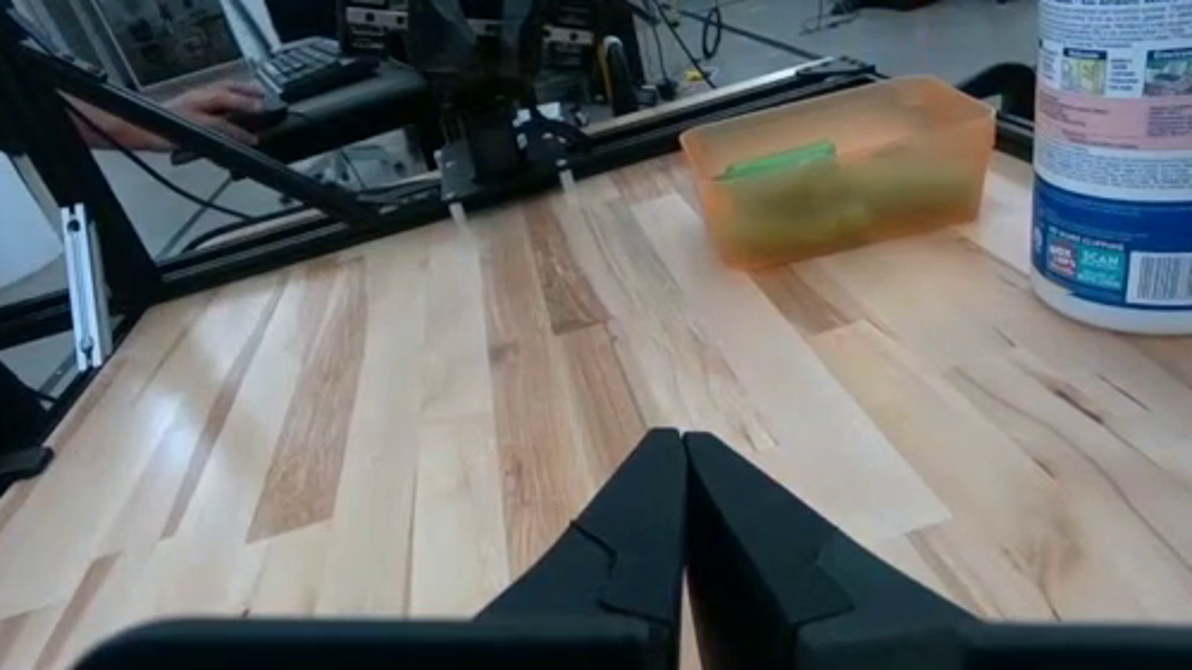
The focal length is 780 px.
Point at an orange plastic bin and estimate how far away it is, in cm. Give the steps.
Location: (828, 206)
Edge pixels: (701, 204), (993, 135)
Size in pixels = √((993 − 701)² + (204 − 135)²) = 300 px
Real size ≈ 18.2 cm
Depth = focal length × real size / size in pixels = 780 × 18.2 / 300 = 47.3 cm
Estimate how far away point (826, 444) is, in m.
0.352
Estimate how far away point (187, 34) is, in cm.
427.3
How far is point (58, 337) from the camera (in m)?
0.727
